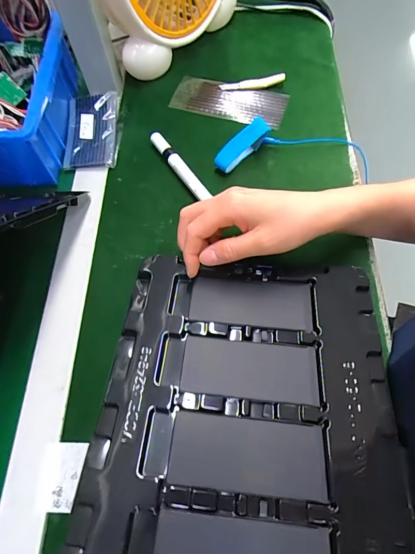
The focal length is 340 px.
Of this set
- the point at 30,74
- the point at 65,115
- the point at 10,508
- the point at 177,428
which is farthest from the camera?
the point at 65,115

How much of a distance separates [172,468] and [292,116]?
1.386 ft

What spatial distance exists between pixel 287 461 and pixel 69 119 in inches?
18.03

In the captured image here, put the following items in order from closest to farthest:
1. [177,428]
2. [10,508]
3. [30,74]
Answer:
[177,428]
[10,508]
[30,74]

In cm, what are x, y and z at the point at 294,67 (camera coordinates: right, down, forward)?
(12.0, -29.0, 47.3)

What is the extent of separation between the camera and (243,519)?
22.2 centimetres

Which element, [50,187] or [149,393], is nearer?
[149,393]

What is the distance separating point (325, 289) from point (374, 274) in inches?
2.80

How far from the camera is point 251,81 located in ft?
1.501

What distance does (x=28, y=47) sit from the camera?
0.361m

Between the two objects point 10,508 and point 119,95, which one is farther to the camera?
point 119,95

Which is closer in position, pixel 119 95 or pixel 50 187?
pixel 50 187

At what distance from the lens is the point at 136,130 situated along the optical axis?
0.440 m

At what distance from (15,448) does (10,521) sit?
0.054 metres

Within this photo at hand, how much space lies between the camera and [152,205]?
15.41 inches

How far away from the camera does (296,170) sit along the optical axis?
0.404 meters

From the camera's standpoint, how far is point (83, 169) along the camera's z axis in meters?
0.414

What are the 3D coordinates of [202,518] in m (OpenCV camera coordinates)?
(-0.003, 0.155, 0.220)

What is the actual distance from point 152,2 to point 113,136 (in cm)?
21.1

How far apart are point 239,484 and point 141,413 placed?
0.273ft

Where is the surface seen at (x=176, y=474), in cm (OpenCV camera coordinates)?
(-2.1, 13.4, 23.3)

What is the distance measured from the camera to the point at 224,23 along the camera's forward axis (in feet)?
1.777

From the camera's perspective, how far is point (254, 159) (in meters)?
0.418
